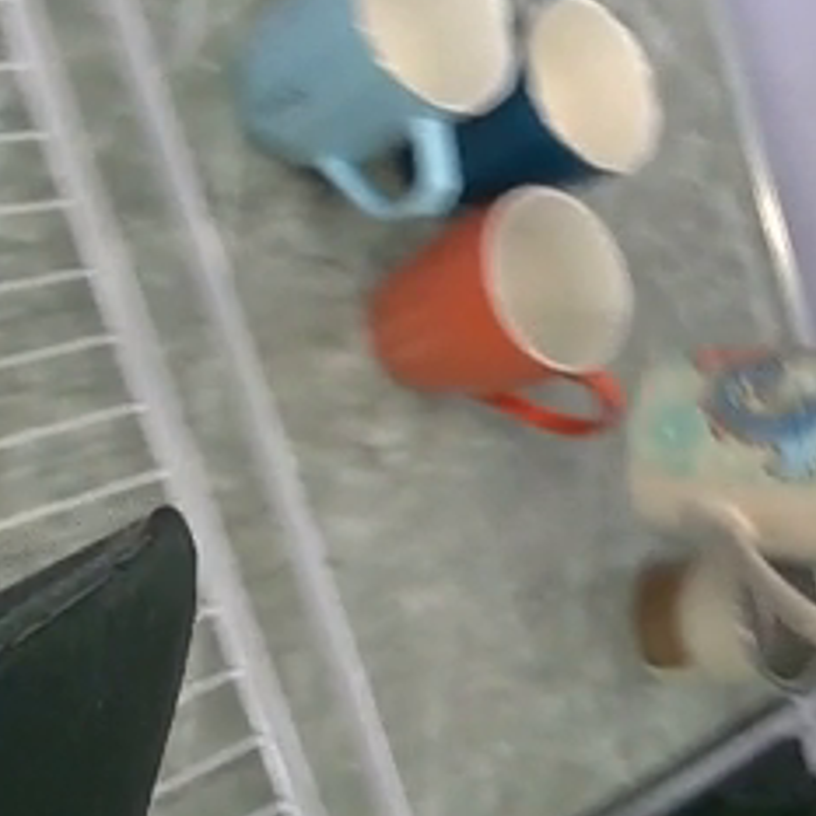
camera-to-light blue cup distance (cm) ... 57.0
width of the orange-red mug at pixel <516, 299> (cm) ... 10.3
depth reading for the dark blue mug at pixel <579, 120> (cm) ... 62.5
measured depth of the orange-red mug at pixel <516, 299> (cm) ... 62.2
